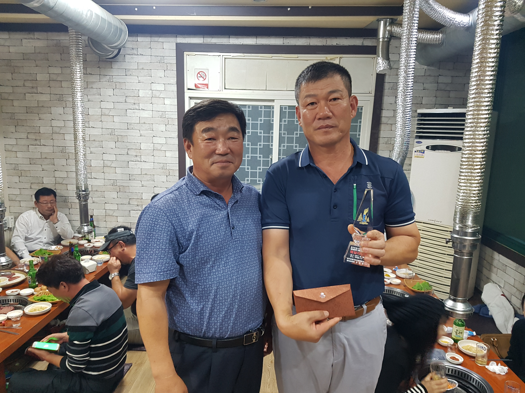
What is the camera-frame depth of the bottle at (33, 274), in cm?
294.6
